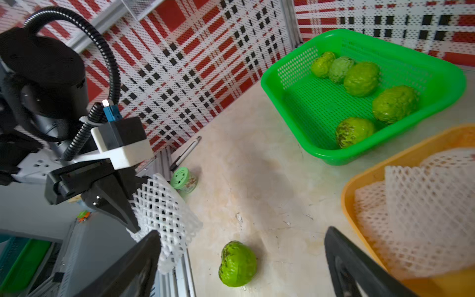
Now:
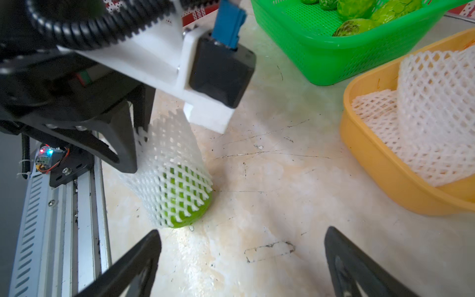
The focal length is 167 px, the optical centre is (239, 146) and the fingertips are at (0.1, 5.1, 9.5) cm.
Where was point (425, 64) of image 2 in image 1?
[400, 177]
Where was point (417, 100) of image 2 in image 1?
[397, 206]
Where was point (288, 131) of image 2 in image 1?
[309, 209]
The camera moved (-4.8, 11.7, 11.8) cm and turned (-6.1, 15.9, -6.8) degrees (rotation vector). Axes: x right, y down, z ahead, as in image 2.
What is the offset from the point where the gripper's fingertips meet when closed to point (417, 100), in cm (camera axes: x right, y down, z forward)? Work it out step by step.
In image 1: (397, 206)
Lens distortion: small
With the camera's turn undone = (397, 206) rotated by (6.1, -15.9, 6.8) degrees = (318, 190)
Parallax in x = 318 - 417 = -99 px
Pixels from centre = 318 - 239 = 79 px
Depth = (focal length * move right - pixels from centre * move ahead) / parallax = (167 * (-4.8) - 79 * 11.8) / (-99) = (-801.6 - 932.2) / (-99) = -1733.8 / (-99) = 17.5 cm
Right of the camera ≈ 18.8 cm
Down from the camera ≈ -4.5 cm
From the fingertips = (right, down, depth) - fingertips = (18.8, -4.5, 17.5) - (0.1, 5.1, 9.5) = (18.7, -9.6, 8.0) cm
Would closing now pinch that exact spot? no
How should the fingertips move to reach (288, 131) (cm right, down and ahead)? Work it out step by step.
In image 1: (309, 209)
Lens distortion: small, but non-square pixels can throw off triangulation
Depth ≈ 26.5 cm
Right of the camera ≈ 7.9 cm
Down from the camera ≈ -2.2 cm
From the fingertips = (right, down, depth) - fingertips = (7.9, -2.2, 26.5) - (0.1, 5.1, 9.5) = (7.8, -7.3, 17.0) cm
Would closing now pinch that exact spot? no
